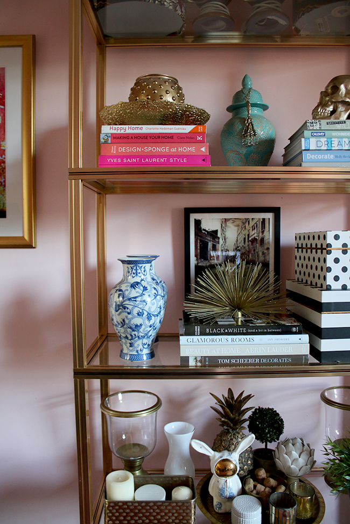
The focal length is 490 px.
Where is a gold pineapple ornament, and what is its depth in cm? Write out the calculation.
Location: (233, 427)
Opposite edges: (229, 387), (240, 475)
Size in the image = √((240 - 229)² + (475 - 387)²) = 89 px
Real size ≈ 22.2 cm
Distance from the camera = focal length × real size / size in the image = 490 × 22.2 / 89 = 122.2 cm
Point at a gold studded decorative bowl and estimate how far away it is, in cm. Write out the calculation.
Location: (154, 105)
Opposite edges: (99, 112), (204, 109)
Size in the image = √((204 - 99)² + (112 - 109)²) = 105 px
Real size ≈ 23.9 cm
Distance from the camera = focal length × real size / size in the image = 490 × 23.9 / 105 = 111.5 cm
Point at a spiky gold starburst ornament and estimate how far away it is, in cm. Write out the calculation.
Location: (236, 294)
Opposite edges: (188, 295), (284, 293)
Size in the image = √((284 - 188)² + (295 - 293)²) = 96 px
Real size ≈ 23.5 cm
Distance from the camera = focal length × real size / size in the image = 490 × 23.5 / 96 = 119.9 cm
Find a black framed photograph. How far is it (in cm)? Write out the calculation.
Location: (230, 239)
Opposite edges: (185, 246), (280, 230)
Size in the image = √((280 - 185)² + (246 - 230)²) = 96 px
Real size ≈ 26.2 cm
Distance from the camera = focal length × real size / size in the image = 490 × 26.2 / 96 = 133.7 cm
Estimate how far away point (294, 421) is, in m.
1.385
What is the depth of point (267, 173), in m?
1.039
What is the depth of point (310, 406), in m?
1.382
